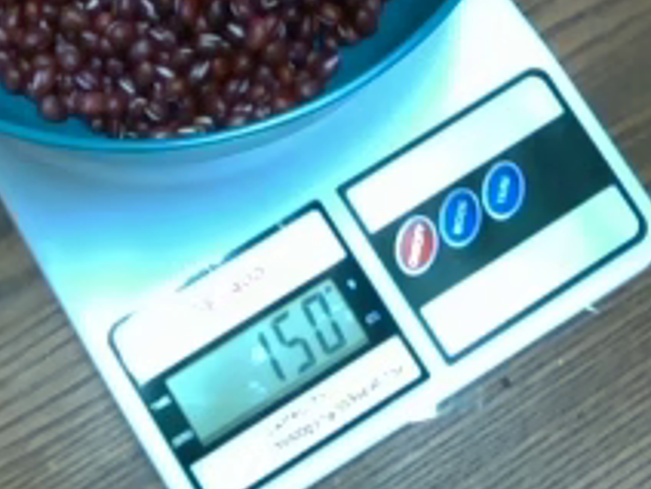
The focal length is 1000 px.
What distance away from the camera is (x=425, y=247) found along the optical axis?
0.275m

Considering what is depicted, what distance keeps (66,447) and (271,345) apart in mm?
65

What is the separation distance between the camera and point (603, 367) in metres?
0.290

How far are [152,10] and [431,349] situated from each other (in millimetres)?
115

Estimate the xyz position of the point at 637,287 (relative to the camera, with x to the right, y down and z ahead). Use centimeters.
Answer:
(8.7, 1.2, 29.5)

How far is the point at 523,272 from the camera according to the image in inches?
10.93

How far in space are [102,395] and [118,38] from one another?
101mm

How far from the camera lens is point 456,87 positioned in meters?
0.281

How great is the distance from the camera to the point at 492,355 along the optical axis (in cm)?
27.4

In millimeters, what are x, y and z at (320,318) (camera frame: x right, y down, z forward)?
(-2, 19, 270)

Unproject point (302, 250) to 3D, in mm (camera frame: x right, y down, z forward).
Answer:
(-7, 1, 270)

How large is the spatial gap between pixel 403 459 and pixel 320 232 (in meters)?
0.066

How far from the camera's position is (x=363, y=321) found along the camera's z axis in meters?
0.271

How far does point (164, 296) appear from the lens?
265mm

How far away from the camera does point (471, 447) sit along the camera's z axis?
283 millimetres

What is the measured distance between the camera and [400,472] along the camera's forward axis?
0.280 meters
